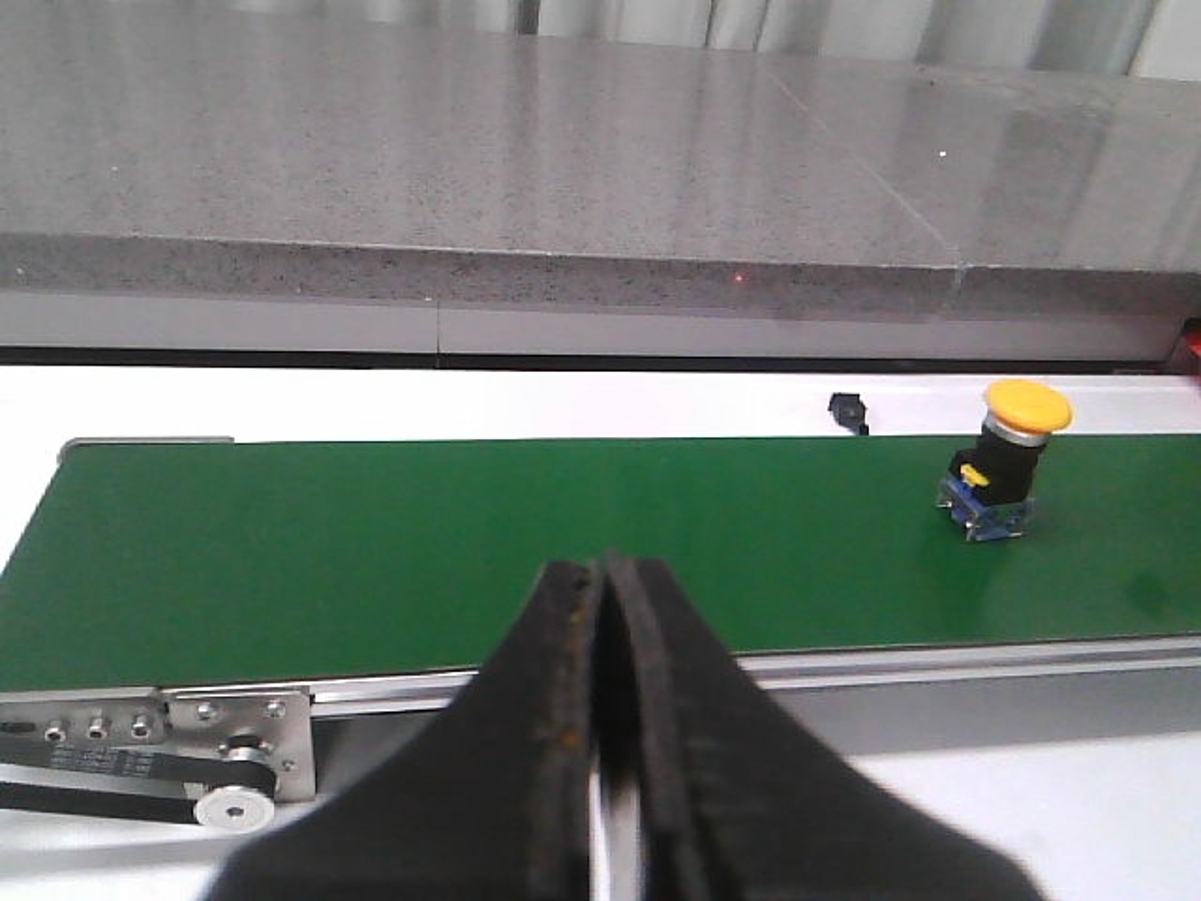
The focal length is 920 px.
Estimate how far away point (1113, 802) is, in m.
0.408
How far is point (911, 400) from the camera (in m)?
0.674
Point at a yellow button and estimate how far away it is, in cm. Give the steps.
Pixel: (1033, 408)
Edges: (989, 406), (1070, 406)
Apparent size = 1070 - 989 = 81 px
Actual size ≈ 3.6 cm
Depth = focal length × actual size / apparent size = 920 × 3.6 / 81 = 40.9 cm
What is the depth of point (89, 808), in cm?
33.9
